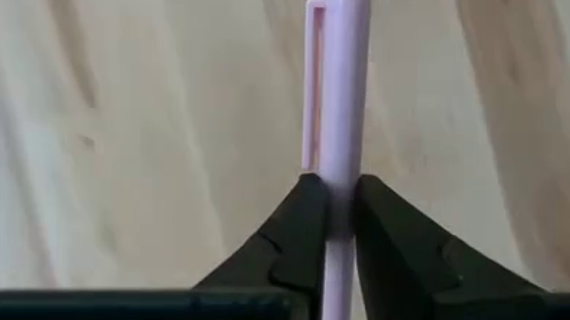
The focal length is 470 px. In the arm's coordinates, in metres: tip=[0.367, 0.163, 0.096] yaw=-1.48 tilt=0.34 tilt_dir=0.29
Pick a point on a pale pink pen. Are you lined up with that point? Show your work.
Pale pink pen: pixel (336, 71)
Going straight down, the gripper lands at: (344, 155)
Offset right in the image ≈ -0.002 m
Offset up in the image ≈ 0.029 m
Image right, in the arm's axes = (cos(yaw), sin(yaw)) = (cos(-1.48), sin(-1.48)) = (0.091, -0.996)
Image up, in the arm's axes = (-sin(yaw), cos(yaw)) = (0.996, 0.091)
Move = offset right × image right + offset up × image up = -0.002 × (0.091, -0.996) + 0.029 × (0.996, 0.091) = (0.029, 0.005) m
Target = tip + move = (0.367, 0.163) + (0.029, 0.005) = (0.396, 0.168) m
Distance to move = √(0.029² + 0.005²) = 0.029 m
Lined up (within 0.02 m)? 0.029 ≥ 0.02, so no
